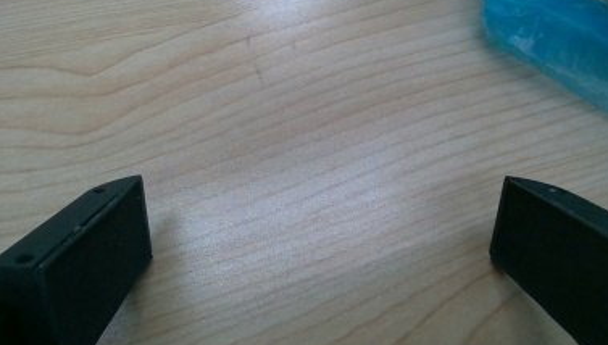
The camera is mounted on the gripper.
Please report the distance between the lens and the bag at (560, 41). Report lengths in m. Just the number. 0.126
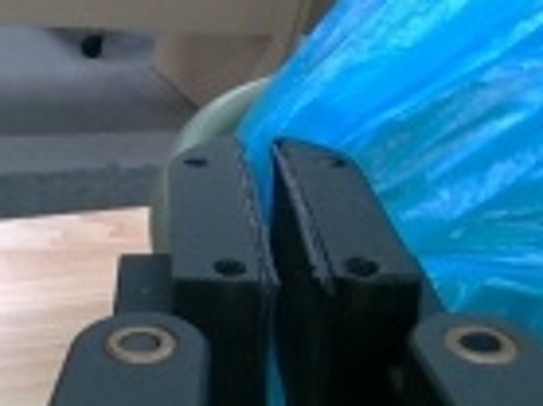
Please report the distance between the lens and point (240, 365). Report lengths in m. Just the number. 0.084
